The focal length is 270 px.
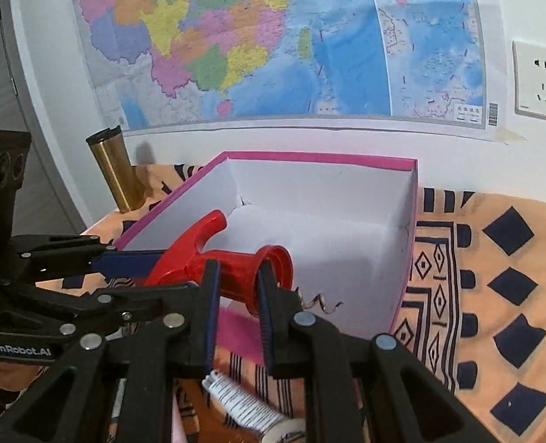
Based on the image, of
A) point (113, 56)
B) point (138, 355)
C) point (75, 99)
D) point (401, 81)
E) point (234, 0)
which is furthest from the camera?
point (75, 99)

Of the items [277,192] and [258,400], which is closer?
[258,400]

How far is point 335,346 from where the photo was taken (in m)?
0.070

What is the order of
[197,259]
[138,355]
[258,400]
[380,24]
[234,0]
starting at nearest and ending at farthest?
[138,355] < [197,259] < [258,400] < [380,24] < [234,0]

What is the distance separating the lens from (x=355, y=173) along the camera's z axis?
330mm

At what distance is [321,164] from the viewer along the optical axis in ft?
1.144

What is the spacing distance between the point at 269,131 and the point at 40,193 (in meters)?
1.379

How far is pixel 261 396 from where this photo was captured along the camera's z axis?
214mm

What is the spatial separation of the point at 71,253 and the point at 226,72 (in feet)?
1.198

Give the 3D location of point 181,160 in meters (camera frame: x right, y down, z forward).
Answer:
(-0.207, -0.138, 0.577)

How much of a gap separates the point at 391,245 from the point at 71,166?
1436 millimetres

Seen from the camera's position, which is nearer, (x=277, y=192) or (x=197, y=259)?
(x=197, y=259)

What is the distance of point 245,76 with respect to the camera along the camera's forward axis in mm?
373

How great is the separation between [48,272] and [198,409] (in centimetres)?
18.1

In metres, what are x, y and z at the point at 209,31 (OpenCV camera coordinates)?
(-0.093, -0.305, 0.347)

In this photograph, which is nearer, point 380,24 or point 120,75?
point 380,24

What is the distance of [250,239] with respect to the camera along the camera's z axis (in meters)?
0.401

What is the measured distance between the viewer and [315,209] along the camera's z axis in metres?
0.402

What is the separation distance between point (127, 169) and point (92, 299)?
509 millimetres

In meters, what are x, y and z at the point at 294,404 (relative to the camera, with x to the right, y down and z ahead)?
(0.025, 0.165, 0.203)

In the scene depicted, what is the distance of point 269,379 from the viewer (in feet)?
0.752

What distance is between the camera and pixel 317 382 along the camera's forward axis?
0.058 meters

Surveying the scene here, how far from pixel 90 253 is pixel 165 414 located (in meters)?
0.143
